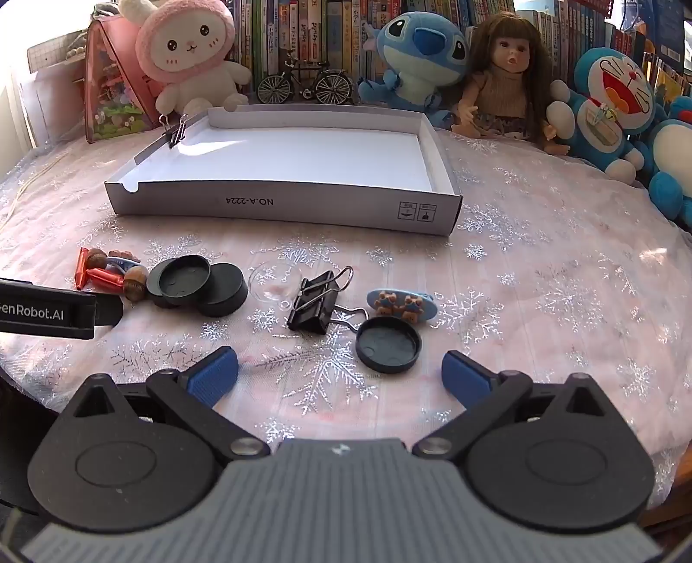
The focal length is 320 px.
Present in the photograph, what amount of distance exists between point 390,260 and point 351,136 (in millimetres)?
229

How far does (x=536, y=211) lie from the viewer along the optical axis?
0.883 feet

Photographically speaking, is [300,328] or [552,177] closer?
[300,328]

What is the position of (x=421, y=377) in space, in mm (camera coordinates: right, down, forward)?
(39, 49, 149)

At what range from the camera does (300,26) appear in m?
0.471

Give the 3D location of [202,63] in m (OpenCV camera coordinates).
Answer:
(-0.223, -0.340, 0.399)

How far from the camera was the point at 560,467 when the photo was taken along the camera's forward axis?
42 millimetres

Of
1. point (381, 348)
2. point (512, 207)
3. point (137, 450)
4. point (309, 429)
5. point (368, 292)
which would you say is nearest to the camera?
point (137, 450)

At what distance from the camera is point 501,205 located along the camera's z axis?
10.69 inches

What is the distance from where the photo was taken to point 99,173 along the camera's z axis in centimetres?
32.7

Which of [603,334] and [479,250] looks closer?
[603,334]

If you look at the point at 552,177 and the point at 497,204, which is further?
the point at 552,177

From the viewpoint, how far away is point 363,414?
13.4cm

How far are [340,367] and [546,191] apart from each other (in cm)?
30.8

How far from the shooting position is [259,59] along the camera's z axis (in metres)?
0.514

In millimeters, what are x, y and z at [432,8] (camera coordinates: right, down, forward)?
(173, -510, 438)

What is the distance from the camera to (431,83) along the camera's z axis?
0.416m

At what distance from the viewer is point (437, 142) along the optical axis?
30.6cm

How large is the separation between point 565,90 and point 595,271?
38.2 cm

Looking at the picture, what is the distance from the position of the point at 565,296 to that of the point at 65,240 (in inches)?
16.60

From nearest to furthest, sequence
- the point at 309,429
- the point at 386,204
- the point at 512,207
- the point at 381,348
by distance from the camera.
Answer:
1. the point at 309,429
2. the point at 381,348
3. the point at 386,204
4. the point at 512,207

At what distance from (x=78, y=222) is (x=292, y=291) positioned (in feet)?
0.810

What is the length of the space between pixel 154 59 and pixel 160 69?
0.022 m
